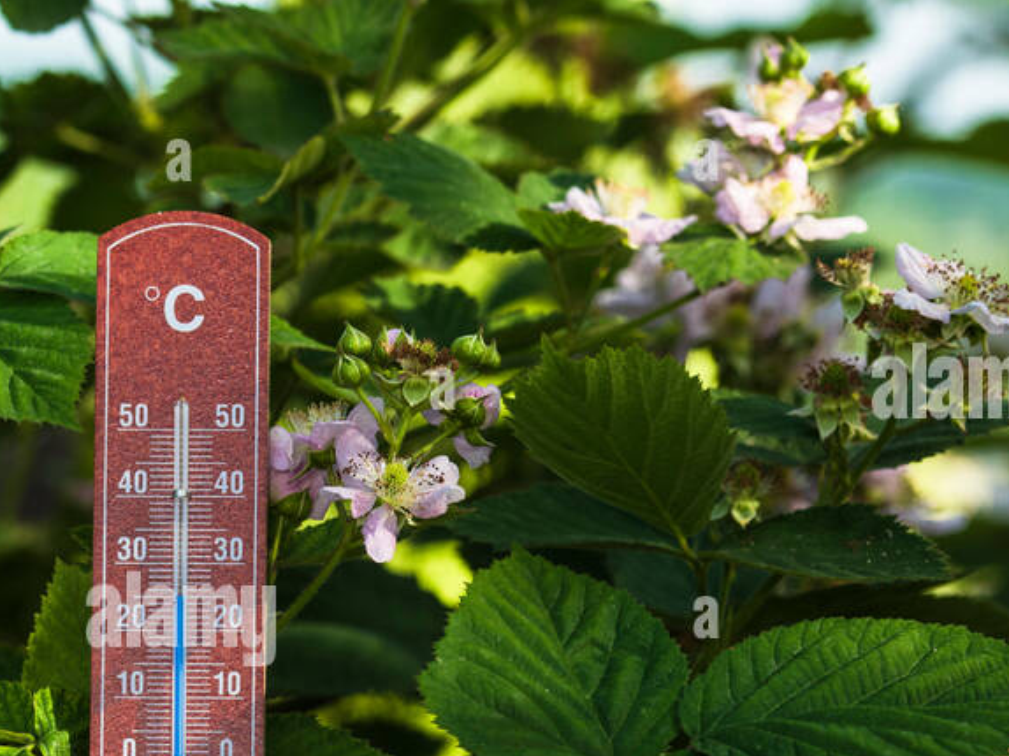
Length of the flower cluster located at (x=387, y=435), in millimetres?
Approx. 56 millimetres

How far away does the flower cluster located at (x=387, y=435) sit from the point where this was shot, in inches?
Approx. 21 inches

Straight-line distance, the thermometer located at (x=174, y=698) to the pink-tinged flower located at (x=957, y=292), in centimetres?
Approx. 19 centimetres

